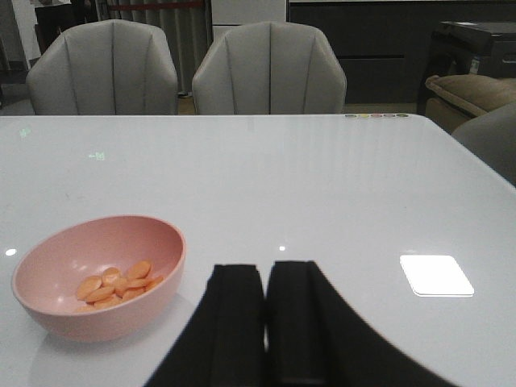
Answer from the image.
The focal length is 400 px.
**Give me the depth of the bowl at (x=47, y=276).**
32.7 cm

**Left/right offset of the bowl with respect to the end effector?**
left 17.5 cm

